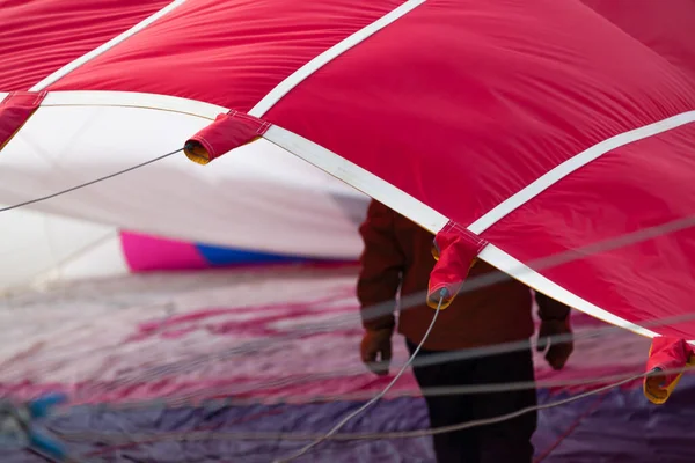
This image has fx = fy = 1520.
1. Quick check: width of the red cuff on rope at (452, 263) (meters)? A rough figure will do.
Approx. 0.1 m.
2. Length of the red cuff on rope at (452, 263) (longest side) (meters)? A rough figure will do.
Approx. 0.2 m.
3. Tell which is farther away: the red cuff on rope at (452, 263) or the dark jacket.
The dark jacket.
